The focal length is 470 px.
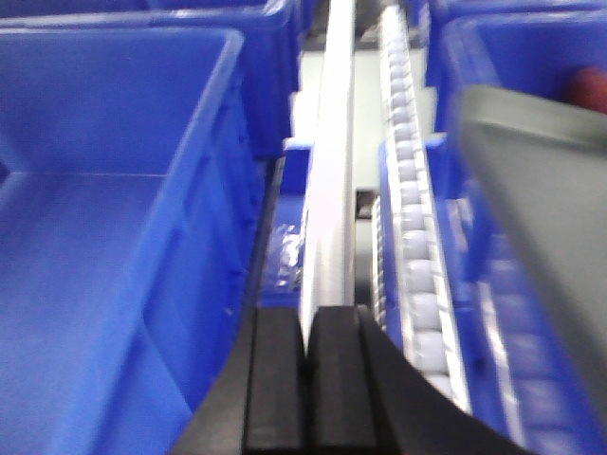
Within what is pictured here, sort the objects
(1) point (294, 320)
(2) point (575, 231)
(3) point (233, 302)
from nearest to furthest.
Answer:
(1) point (294, 320) < (2) point (575, 231) < (3) point (233, 302)

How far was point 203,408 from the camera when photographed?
8.1 centimetres

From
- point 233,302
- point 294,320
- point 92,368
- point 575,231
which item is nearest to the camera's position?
point 294,320

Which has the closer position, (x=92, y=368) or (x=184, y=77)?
(x=92, y=368)

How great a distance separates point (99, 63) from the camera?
462 mm

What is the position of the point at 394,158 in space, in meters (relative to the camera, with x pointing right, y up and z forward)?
(0.111, 0.066, 0.568)

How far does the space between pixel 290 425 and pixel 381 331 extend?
33 millimetres

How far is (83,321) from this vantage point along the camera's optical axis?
408 mm

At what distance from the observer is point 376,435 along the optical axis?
0.257 ft

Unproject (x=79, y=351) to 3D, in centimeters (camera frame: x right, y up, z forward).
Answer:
(-18.1, -11.3, 38.4)

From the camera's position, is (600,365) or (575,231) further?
(575,231)

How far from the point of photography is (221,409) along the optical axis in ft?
0.266

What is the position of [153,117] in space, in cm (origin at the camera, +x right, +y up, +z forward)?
(-14.8, 9.6, 46.6)

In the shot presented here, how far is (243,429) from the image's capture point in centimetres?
7.6

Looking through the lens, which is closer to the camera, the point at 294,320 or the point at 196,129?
the point at 294,320

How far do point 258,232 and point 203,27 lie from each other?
0.206 metres

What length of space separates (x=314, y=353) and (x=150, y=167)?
0.425m

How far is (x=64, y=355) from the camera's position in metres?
0.381

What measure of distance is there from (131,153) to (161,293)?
0.269 meters

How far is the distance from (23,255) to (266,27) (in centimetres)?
32.1

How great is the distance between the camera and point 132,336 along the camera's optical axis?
217 millimetres

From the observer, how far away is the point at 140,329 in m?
0.226

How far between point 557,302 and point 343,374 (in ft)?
0.653
